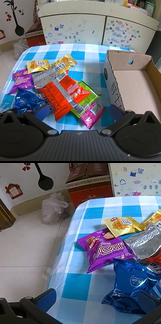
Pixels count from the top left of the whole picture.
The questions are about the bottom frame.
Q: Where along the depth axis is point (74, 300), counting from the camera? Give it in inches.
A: around 8.9in
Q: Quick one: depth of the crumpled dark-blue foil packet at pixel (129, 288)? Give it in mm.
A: around 164mm
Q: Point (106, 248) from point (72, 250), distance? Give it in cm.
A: around 9.9cm
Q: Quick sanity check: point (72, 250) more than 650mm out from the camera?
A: nope
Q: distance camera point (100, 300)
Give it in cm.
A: around 21.1cm
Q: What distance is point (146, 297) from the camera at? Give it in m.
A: around 0.100m
